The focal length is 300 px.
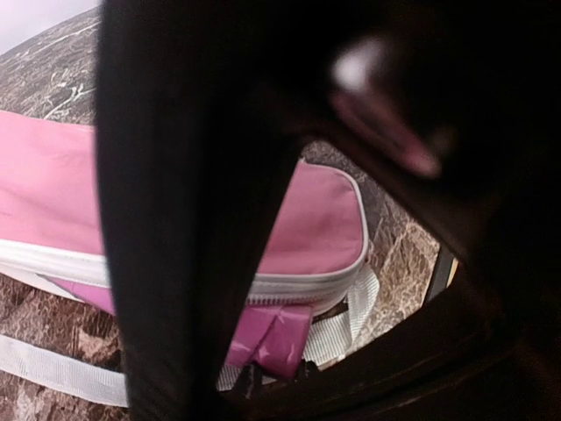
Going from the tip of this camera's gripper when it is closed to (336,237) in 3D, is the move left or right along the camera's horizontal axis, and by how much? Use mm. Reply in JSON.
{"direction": "right", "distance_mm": 23}

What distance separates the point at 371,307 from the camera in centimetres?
13.5

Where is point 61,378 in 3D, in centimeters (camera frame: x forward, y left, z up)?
(10.2, 9.9, -7.8)

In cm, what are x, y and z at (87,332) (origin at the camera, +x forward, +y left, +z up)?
(11.8, 8.9, -5.8)

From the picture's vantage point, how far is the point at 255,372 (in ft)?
0.266

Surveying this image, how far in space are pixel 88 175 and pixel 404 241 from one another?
0.189m

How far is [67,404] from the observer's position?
0.095 metres

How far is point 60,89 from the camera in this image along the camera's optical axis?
0.247 metres

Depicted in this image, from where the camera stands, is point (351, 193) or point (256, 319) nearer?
point (256, 319)

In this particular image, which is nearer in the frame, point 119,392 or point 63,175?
point 119,392

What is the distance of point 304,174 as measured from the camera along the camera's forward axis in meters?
0.150

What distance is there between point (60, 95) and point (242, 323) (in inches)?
11.74

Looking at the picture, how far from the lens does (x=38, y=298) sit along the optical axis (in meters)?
0.124

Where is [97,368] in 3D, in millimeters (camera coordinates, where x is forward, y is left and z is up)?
(109, 80, -72)

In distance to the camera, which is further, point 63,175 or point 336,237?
point 63,175

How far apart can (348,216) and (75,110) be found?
249mm

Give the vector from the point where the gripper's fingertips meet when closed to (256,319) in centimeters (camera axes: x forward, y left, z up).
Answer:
(0.2, 0.8, 1.9)

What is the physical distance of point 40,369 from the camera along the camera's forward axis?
0.102 metres

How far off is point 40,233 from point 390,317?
0.564 ft

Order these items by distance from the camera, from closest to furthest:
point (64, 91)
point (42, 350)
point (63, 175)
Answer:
point (42, 350), point (63, 175), point (64, 91)

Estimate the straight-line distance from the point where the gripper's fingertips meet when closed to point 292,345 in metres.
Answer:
0.012

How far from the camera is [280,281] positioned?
98mm

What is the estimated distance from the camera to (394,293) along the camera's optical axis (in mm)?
142

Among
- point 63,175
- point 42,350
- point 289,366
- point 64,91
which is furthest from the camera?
point 64,91

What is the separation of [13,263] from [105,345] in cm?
5.7

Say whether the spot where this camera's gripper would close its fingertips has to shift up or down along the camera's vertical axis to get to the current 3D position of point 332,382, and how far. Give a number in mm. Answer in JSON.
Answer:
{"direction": "up", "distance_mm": 24}
